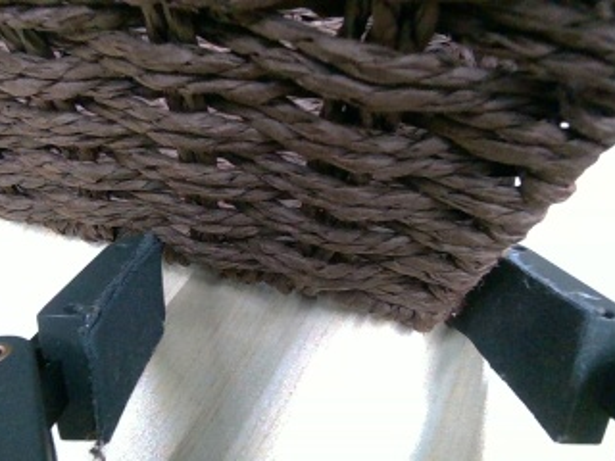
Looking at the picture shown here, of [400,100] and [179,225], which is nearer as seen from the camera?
[400,100]

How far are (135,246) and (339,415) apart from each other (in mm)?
58

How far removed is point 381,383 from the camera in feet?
0.33

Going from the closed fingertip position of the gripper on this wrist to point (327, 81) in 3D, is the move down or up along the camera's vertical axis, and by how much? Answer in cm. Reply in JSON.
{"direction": "up", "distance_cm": 2.7}

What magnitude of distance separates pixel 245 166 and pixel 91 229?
0.161 ft

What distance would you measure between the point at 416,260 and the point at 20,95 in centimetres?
7.4

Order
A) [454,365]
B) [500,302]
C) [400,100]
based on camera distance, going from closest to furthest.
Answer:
[400,100] → [500,302] → [454,365]

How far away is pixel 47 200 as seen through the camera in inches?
3.77

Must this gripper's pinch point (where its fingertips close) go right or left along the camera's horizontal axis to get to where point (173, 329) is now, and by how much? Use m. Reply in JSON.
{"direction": "left", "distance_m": 0.034}

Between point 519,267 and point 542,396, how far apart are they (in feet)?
0.07

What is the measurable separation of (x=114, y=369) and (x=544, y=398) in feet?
0.23

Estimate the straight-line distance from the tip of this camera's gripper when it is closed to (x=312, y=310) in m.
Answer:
0.01

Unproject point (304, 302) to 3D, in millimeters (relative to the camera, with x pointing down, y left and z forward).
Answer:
(19, 1, 108)

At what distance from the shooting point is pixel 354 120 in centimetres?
6.2

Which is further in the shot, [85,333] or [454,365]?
[454,365]

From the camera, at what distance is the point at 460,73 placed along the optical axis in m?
0.05

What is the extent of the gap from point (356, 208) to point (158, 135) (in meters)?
0.04

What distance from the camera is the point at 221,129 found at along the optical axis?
0.217 feet

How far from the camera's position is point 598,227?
125 mm

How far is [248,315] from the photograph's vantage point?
105 mm

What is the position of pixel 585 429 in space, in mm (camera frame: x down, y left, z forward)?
(30, -41, 65)

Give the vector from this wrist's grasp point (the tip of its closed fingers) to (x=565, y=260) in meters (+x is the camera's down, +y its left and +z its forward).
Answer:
(0.001, -0.069, 0.004)

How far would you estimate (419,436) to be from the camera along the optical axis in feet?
0.31

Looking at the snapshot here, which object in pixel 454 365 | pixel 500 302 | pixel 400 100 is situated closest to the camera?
pixel 400 100

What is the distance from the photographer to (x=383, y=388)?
0.10 metres

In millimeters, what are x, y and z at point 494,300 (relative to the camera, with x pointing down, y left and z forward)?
(13, -34, 78)
